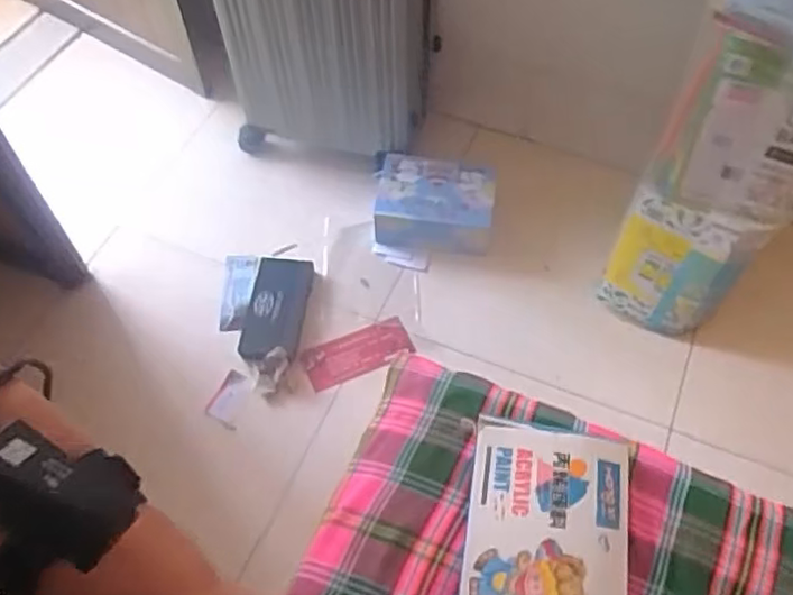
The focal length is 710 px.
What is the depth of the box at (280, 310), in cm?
138.2
